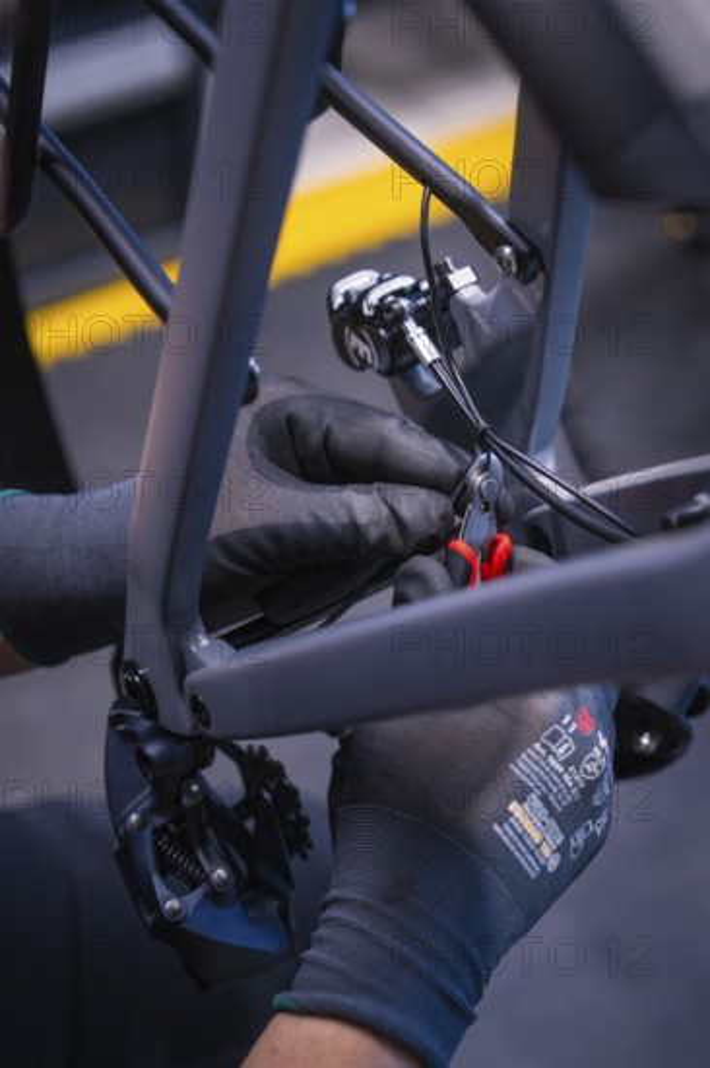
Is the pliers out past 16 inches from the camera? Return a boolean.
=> True
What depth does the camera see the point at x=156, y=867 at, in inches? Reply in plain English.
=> I'd estimate 38.6 inches.
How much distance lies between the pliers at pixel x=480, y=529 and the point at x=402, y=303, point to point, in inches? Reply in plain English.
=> Best guess: 5.0 inches.
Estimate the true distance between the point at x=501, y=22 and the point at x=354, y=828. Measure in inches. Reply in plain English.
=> It comes to 13.6 inches.
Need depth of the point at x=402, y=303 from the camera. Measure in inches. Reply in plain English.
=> The camera is 39.4 inches from the point at x=402, y=303.
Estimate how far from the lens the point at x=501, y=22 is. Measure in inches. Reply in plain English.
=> About 31.0 inches from the camera.
